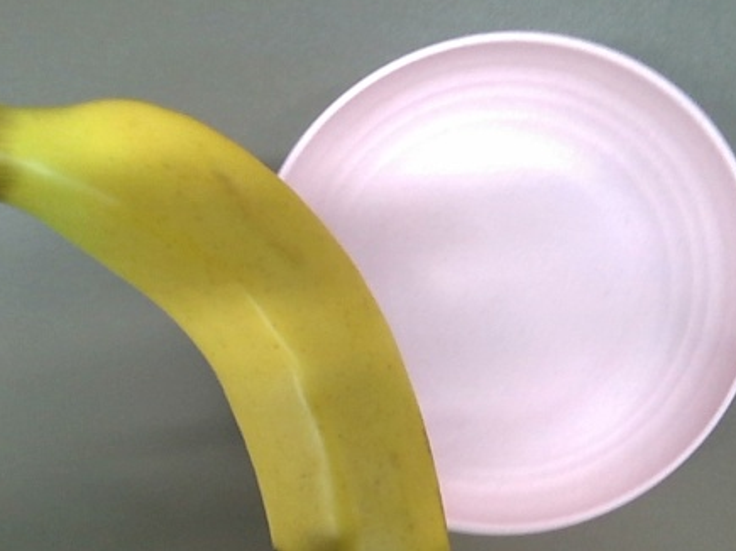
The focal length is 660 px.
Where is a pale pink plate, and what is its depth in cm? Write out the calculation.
Location: (543, 215)
Edges: (449, 43), (659, 481)
Span in pixels = √((659 - 449)² + (481 - 43)²) = 486 px
Real span ≈ 18.6 cm
Depth = focal length · real span / span in pixels = 660 · 18.6 / 486 = 25.3 cm
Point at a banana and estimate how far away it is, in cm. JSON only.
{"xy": [141, 183], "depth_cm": 12.2}
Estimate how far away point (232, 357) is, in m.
0.14
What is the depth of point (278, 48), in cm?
25.2
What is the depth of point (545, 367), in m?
0.27
